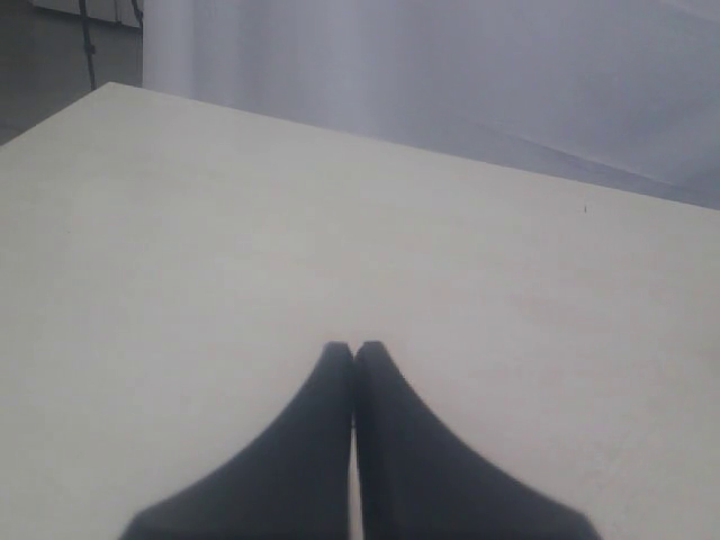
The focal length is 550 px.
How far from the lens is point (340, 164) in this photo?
59.7cm

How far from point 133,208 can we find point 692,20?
884 mm

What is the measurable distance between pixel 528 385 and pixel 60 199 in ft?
1.289

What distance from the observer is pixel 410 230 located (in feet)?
1.666

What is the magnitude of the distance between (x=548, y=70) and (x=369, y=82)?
0.303m

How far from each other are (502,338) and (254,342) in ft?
0.583

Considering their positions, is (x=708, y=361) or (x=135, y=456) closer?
(x=135, y=456)

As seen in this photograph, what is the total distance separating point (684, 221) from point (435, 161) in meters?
0.276

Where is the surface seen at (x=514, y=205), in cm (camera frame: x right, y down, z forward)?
(16.5, -4.2, 58.3)

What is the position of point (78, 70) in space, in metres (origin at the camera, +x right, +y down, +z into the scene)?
(-1.363, -0.852, 2.727)

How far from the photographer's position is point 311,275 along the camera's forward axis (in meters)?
0.430

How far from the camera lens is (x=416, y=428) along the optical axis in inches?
3.13

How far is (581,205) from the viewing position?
603 mm

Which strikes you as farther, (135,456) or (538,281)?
(538,281)

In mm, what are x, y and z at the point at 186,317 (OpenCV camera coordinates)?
(-115, 49, 372)

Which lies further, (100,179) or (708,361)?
(100,179)

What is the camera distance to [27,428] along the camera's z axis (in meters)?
0.292

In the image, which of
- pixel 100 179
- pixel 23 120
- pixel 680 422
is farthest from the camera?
pixel 23 120

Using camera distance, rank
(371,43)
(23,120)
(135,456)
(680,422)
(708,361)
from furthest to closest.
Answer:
(23,120), (371,43), (708,361), (680,422), (135,456)

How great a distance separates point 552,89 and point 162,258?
77.1 centimetres

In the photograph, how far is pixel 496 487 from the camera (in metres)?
0.062

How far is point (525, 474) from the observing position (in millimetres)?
312

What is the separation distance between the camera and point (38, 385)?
31.3 cm
